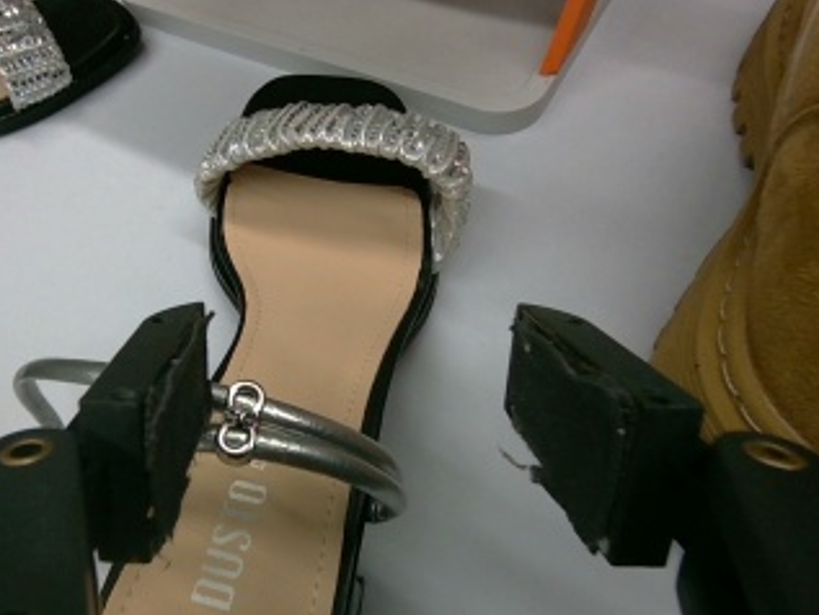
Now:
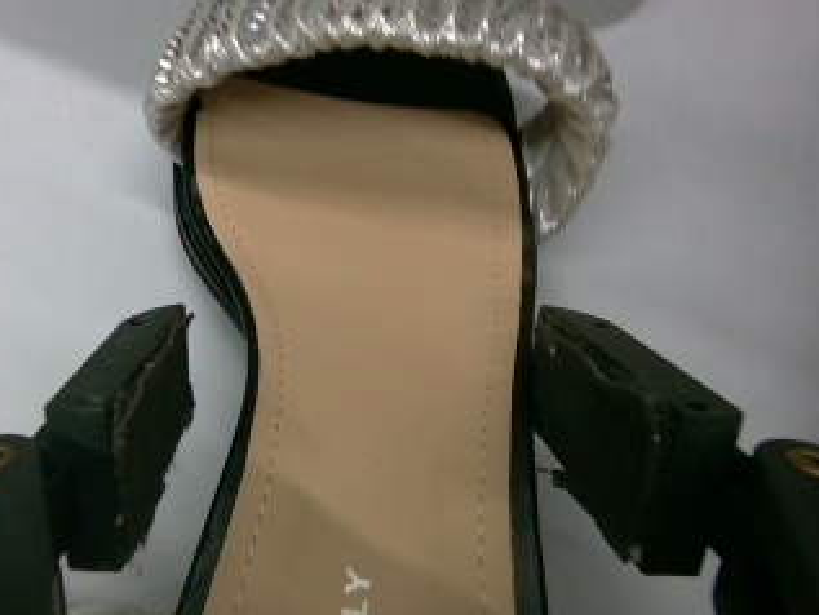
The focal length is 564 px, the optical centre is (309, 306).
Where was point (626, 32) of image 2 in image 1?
[524, 137]
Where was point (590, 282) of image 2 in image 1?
[476, 298]
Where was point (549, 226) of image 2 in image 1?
[439, 257]
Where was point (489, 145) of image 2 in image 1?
[408, 207]
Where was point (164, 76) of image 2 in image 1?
[206, 163]
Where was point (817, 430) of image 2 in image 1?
hidden
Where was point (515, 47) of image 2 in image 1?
[398, 148]
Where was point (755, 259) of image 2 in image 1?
[593, 286]
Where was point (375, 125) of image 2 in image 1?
[337, 194]
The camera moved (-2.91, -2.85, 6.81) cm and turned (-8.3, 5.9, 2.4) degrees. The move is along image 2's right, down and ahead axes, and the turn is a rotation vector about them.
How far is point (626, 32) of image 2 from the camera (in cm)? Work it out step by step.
Match in image 1: (524, 137)
Lens distortion: small
With the camera's turn undone = (524, 137) rotated by (8.3, -5.9, -2.4) degrees = (461, 43)
Disparity in x = 461 − 626 = -165 px
Pixels from centre = 461 − 309 = 152 px
Depth = (focal length × move right − pixels from centre × move ahead) ÷ disparity = (564 × (-2.91) − 152 × 6.81) ÷ (-165) = (-1641.24 − 1035.12) ÷ (-165) = -2676.36 ÷ (-165) = 16.2 cm
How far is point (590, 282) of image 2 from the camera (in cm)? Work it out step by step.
Match in image 1: (476, 298)
Lens distortion: small
With the camera's turn undone = (476, 298) rotated by (8.3, -5.9, -2.4) degrees = (414, 211)
Disparity in x = 414 − 590 = -176 px
Pixels from centre = 414 − 309 = 105 px
Depth = (focal length × move right − pixels from centre × move ahead) ÷ disparity = (564 × (-2.91) − 105 × 6.81) ÷ (-176) = (-1641.24 − 715.05) ÷ (-176) = -2356.29 ÷ (-176) = 13.4 cm
